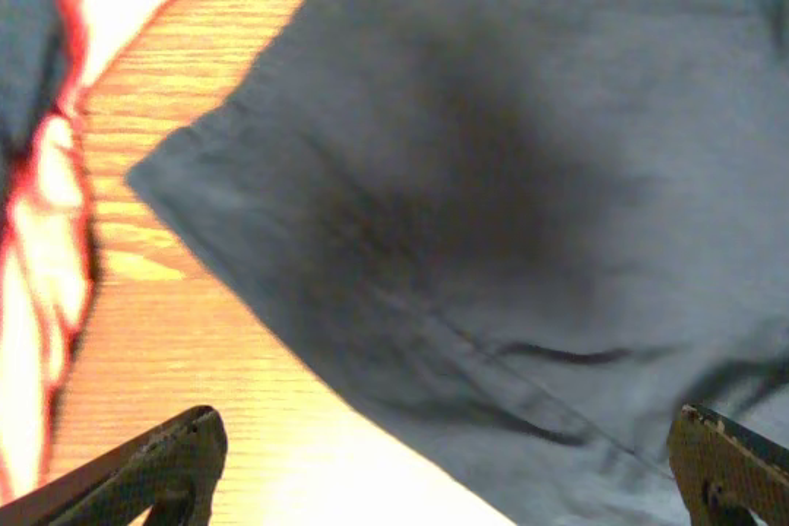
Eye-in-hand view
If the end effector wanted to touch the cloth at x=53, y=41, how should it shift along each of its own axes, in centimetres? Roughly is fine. 16 left / 7 up / 14 forward
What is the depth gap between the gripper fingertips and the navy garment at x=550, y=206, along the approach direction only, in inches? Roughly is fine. 5
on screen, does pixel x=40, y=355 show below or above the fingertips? above
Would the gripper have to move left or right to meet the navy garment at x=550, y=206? right
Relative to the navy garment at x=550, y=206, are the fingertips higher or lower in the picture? lower
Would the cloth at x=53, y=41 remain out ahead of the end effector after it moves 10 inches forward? no
